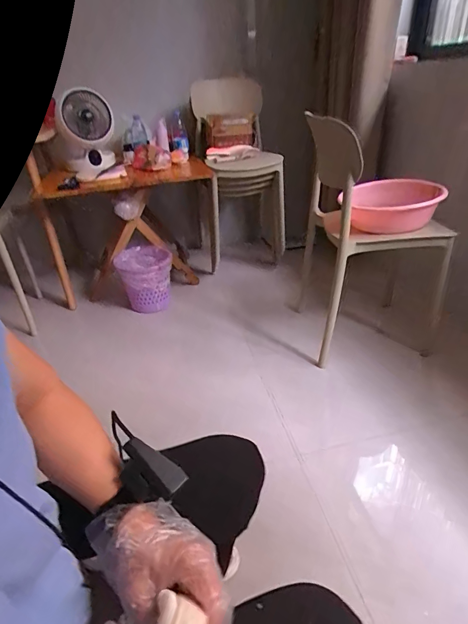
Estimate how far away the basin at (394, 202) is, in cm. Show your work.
Opposite edges: (351, 195), (448, 195)
Real span ~ 29.3 cm
Apparent span = 448 - 351 = 97 px
Focal length ~ 390 px
Depth = focal length * real span / apparent span = 390 * 29.3 / 97 = 117.8 cm
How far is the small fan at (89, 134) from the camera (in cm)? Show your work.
Opposite edges: (83, 87), (86, 181)
Real span ~ 36.9 cm
Apparent span = sqrt((86 - 83)**2 + (181 - 87)**2) = 94 px
Depth = focal length * real span / apparent span = 390 * 36.9 / 94 = 153.1 cm
